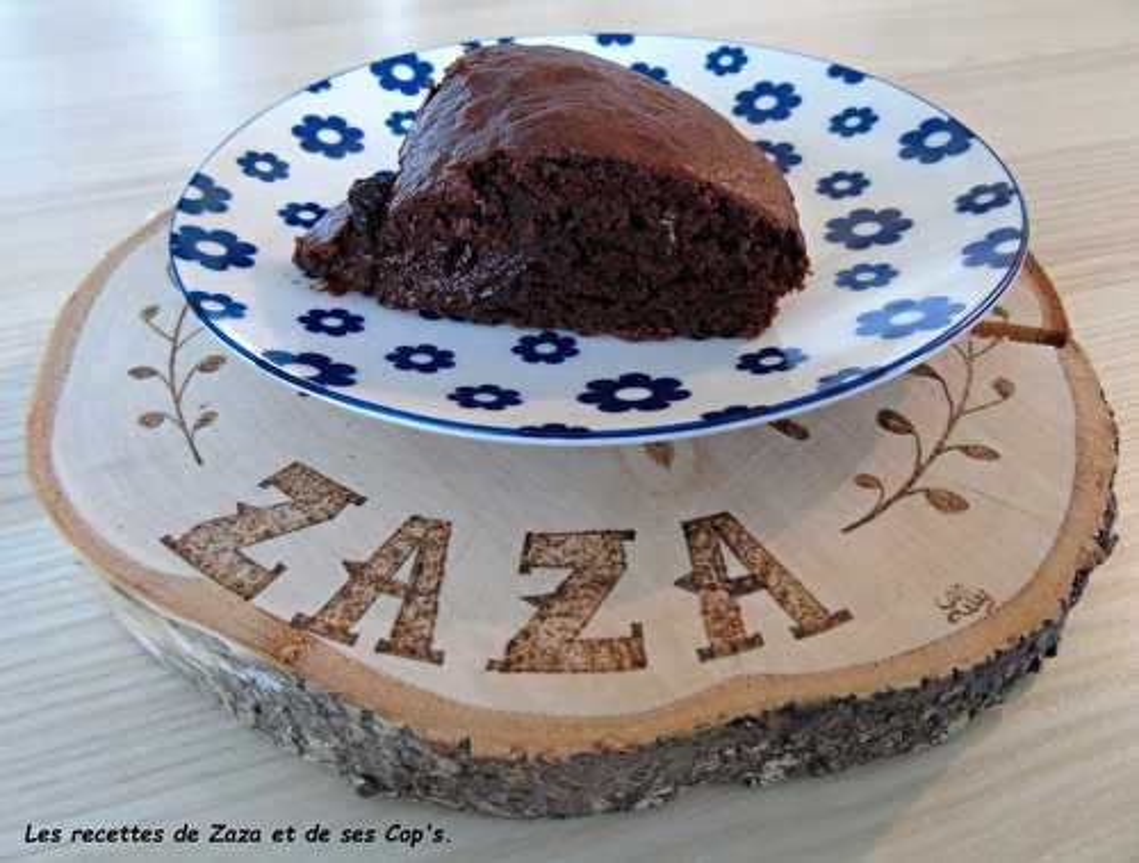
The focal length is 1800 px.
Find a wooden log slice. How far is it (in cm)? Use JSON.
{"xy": [577, 556], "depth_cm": 36.9}
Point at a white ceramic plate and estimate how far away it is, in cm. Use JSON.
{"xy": [513, 383], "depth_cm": 39.3}
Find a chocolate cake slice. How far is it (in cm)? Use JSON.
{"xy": [568, 206], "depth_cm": 40.9}
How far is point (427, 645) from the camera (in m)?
0.35
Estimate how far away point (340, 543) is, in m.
0.37
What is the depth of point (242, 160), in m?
0.45
